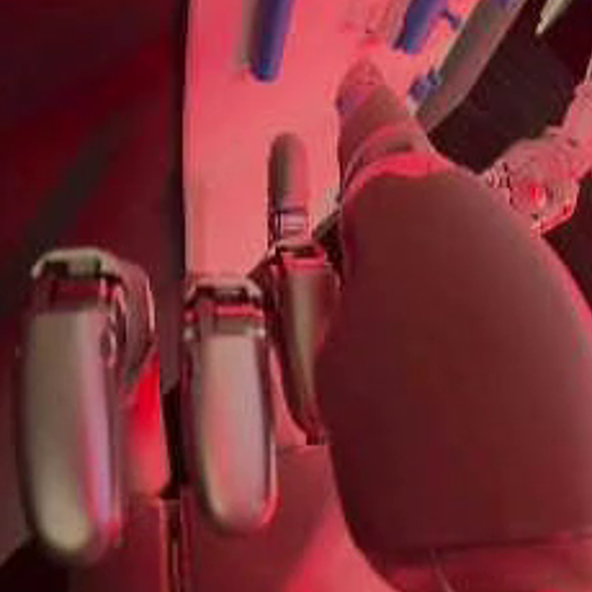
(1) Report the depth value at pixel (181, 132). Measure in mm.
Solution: 155
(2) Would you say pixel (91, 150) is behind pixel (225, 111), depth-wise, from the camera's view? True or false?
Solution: false
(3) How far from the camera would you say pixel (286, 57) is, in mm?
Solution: 166
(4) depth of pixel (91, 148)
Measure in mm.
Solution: 122
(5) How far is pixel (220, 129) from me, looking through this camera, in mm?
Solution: 170
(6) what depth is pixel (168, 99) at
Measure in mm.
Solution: 135
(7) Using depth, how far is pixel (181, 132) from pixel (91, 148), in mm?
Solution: 46
